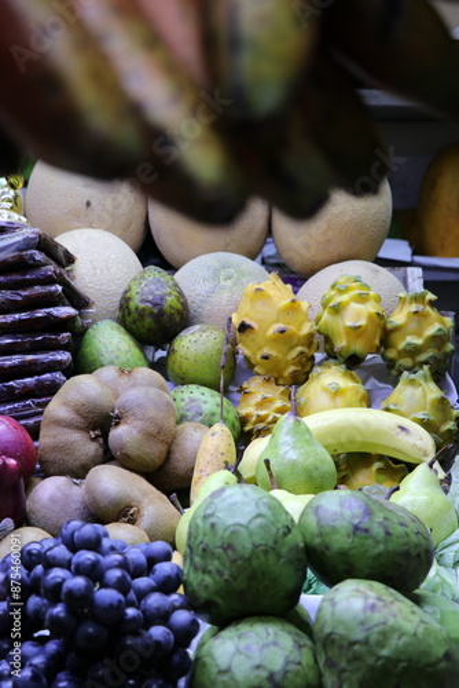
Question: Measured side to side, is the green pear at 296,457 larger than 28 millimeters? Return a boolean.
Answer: true

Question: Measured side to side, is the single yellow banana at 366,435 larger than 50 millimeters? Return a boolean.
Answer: false

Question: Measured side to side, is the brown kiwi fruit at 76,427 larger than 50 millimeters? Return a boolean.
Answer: true

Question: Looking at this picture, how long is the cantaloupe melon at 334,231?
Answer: 137 millimeters

